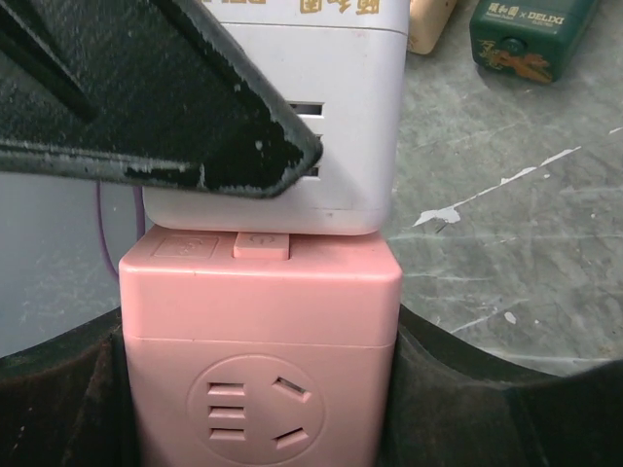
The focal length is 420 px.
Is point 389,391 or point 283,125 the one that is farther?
point 389,391

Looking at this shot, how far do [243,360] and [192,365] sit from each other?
0.036 ft

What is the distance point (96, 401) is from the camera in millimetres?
78

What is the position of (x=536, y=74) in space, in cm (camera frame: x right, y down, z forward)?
(14.3, -10.1, 27.5)

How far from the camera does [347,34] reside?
3.22 inches

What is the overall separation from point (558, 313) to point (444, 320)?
0.232ft

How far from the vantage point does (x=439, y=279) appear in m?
0.312

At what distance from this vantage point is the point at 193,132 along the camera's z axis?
0.203ft

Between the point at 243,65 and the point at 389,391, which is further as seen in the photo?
the point at 389,391

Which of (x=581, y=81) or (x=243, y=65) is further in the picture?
(x=581, y=81)

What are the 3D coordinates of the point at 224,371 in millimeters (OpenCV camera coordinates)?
(-19, 29, 88)

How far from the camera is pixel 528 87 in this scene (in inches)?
11.54

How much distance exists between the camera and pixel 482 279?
301 millimetres

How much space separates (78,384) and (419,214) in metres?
0.279

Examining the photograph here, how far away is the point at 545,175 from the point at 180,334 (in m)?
0.277

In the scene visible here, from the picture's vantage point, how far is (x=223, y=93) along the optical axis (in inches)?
2.38

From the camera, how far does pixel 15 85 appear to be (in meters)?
0.059
